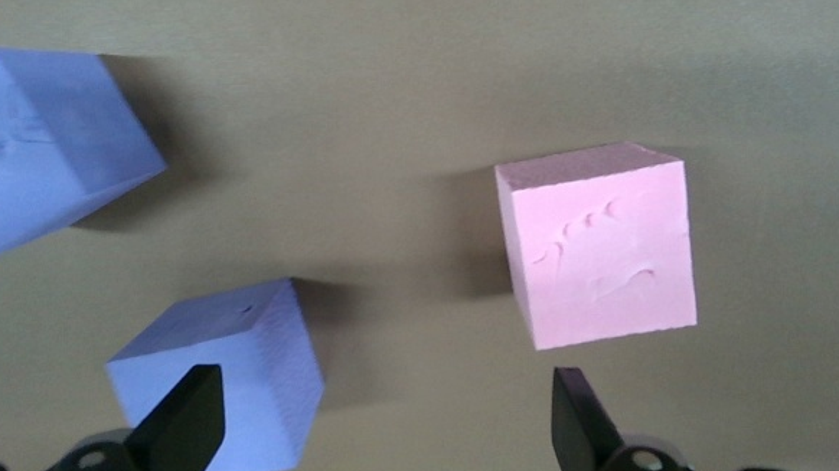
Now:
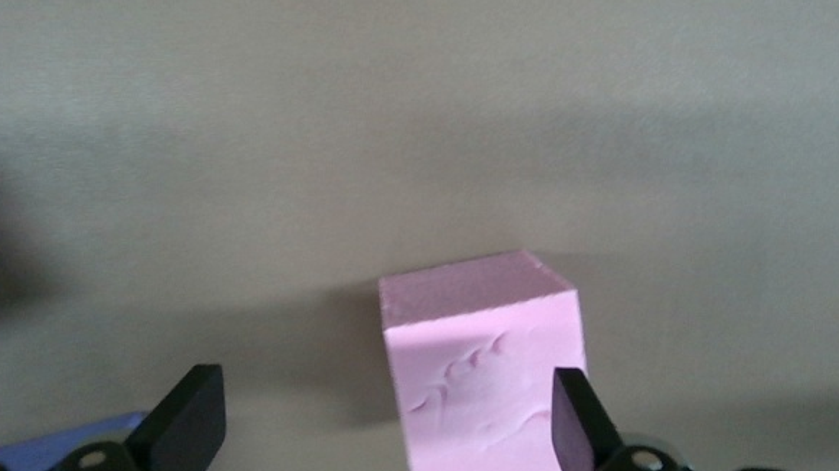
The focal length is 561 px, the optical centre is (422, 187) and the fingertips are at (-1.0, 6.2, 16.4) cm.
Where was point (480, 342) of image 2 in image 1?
[595, 205]
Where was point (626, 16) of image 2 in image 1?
out of view
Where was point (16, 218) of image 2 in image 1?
[190, 112]
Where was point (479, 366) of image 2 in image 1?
[593, 226]
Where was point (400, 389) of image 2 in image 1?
[523, 244]
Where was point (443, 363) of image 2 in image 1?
[561, 223]
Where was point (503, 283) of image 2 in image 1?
[612, 161]
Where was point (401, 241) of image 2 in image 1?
[514, 133]
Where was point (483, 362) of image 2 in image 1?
[596, 223]
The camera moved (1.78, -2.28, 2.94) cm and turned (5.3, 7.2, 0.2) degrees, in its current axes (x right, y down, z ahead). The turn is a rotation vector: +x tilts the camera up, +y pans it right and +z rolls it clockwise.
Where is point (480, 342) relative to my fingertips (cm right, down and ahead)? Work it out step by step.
Same point in image 1: (595, 205)
Lens distortion: small
Corrected for the turn = (595, 205) rotated by (-5.3, -7.2, -0.2) degrees = (521, 256)
Disparity in y = 256 - 342 = -86 px
Pixels from centre = 256 - 187 = 69 px
Depth = (focal length * move down - pixels from centre * move ahead) / disparity = (561 * (-2.28) - 69 * 2.94) / (-86) = (-1279.08 - 202.86) / (-86) = -1481.94 / (-86) = 17.2 cm
Right of the camera = (x - centre x) * depth / focal length = (480 - 422) * 17.2 / 561 = 1.8 cm
Down from the camera = (y - centre y) * depth / focal length = (342 - 187) * 17.2 / 561 = 4.8 cm
Offset = (right, down, depth) - fingertips = (1.8, 4.8, 17.2) - (-1.0, 6.2, 16.4) = (2.8, -1.4, 0.8) cm
Would closing now pinch that exact spot? maybe
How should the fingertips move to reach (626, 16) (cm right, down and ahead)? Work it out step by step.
Same point in image 1: out of view, so can't triangulate
Depth by eye: about 22.3 cm
Right of the camera = (x - centre x) * depth / focal length = (626 - 422) * 22.3 / 561 = 8.1 cm
Down from the camera = (y - centre y) * depth / focal length = (16 - 187) * 22.3 / 561 = -6.8 cm
Offset = (right, down, depth) - fingertips = (8.1, -6.8, 22.3) - (-1.0, 6.2, 16.4) = (9.1, -13.0, 5.9) cm
Would closing now pinch that exact spot? no
